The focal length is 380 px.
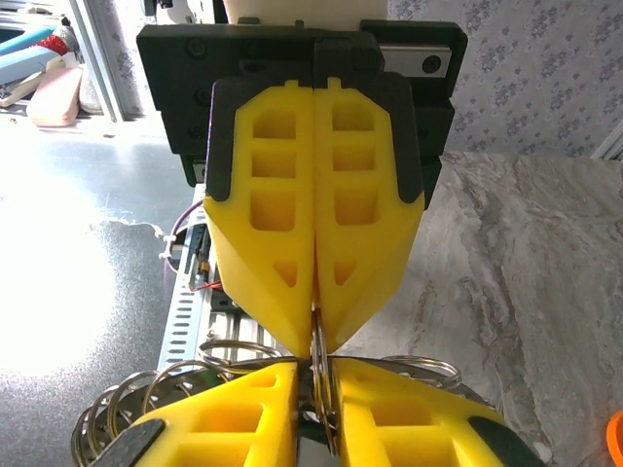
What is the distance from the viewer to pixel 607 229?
0.645 metres

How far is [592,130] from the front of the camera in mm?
796

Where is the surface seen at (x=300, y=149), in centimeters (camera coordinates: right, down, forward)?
(-0.3, -2.0, 9.1)

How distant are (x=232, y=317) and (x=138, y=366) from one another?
11.6cm

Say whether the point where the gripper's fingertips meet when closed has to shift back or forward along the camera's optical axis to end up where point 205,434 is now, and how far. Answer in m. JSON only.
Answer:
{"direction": "back", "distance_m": 0.033}

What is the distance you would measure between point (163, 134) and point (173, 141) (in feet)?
2.023

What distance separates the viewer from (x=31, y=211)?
1.802 ft

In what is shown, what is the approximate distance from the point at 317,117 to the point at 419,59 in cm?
5.3

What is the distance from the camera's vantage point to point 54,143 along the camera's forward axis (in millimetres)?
647

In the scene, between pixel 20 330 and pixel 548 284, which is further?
pixel 548 284

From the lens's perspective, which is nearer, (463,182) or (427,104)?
(427,104)

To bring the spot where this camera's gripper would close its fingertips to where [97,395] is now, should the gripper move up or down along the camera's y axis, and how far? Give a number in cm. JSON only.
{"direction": "down", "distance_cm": 13.7}

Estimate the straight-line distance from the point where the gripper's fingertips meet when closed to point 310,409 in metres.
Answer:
0.007

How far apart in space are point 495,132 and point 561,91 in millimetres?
131

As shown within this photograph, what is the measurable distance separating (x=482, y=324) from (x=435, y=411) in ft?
1.599

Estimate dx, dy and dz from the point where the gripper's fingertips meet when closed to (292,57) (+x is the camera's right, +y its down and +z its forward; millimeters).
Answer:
(-7, -88, 20)

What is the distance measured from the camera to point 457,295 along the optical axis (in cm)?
52.7

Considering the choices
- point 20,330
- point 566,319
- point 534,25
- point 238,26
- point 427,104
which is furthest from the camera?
point 534,25

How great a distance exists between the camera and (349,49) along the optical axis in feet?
0.341

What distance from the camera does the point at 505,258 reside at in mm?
579

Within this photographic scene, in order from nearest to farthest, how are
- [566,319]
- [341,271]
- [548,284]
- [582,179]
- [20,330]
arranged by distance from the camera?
[341,271] → [20,330] → [566,319] → [548,284] → [582,179]

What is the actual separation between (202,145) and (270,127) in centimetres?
4.9

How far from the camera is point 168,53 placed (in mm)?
110

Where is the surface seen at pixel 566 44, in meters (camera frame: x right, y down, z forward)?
(0.438, -0.329, 0.651)

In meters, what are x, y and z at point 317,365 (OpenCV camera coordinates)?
(0.001, 0.029, 0.085)

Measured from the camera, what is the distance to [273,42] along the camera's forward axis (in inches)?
4.32

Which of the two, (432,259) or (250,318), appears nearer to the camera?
(250,318)
